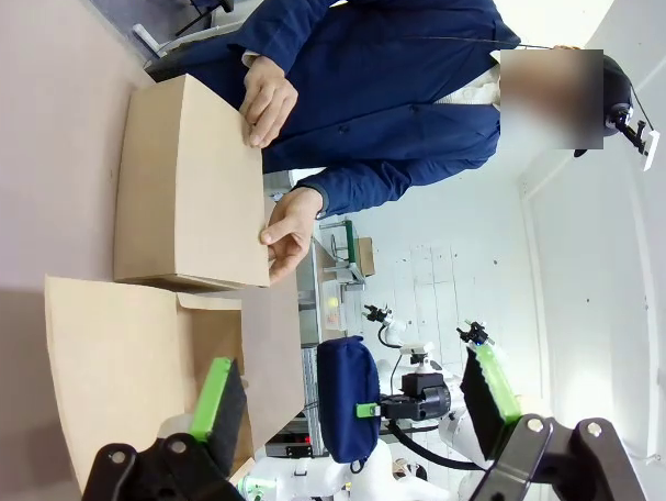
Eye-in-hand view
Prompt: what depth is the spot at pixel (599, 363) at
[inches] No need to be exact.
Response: 90

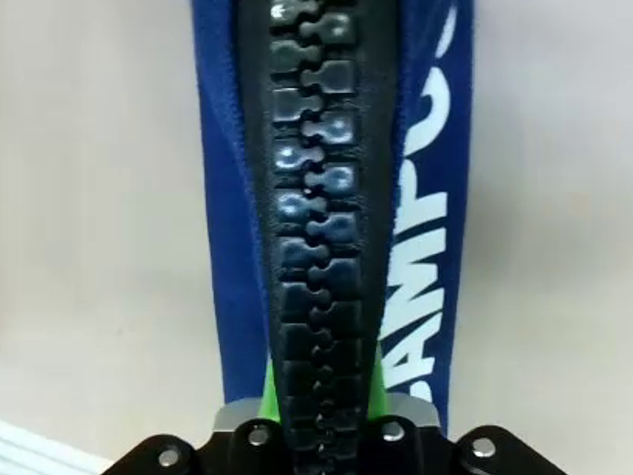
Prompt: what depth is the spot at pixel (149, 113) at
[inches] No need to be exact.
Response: 7

